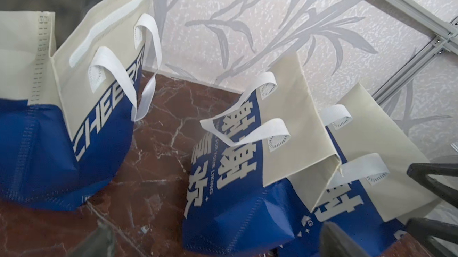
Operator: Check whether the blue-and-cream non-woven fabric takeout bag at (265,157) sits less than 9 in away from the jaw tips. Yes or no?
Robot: yes
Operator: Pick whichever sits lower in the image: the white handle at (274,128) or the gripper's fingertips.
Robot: In the image, the gripper's fingertips appear lower than the white handle at (274,128).
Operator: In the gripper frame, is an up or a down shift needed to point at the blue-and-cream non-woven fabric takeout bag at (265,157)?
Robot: In the gripper's frame, the vertical direction toward the blue-and-cream non-woven fabric takeout bag at (265,157) is down.
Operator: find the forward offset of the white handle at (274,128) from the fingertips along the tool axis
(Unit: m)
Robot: Measured along the approach axis, the fingertips are short of the white handle at (274,128) by 0.161 m.
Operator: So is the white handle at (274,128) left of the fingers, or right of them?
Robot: To reach the white handle at (274,128), the hand has to go right.
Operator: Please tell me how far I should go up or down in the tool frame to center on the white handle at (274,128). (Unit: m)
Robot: The gripper's vertical error to the white handle at (274,128), expressed in its own frame, is 0.054 m down.
